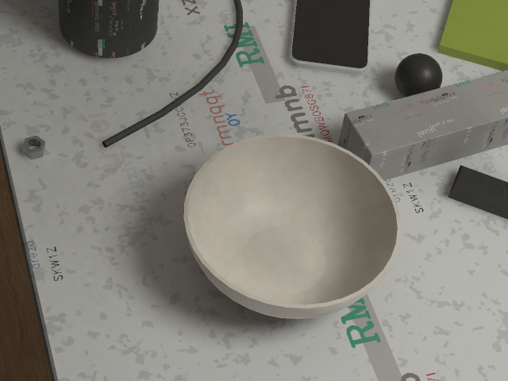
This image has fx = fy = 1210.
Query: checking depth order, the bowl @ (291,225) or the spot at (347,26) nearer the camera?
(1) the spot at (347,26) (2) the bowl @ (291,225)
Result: 2
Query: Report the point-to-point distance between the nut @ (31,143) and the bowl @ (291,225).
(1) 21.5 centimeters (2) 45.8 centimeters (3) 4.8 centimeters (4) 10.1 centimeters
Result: 1
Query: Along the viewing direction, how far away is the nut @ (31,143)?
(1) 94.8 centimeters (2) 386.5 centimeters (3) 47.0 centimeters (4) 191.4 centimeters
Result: 1
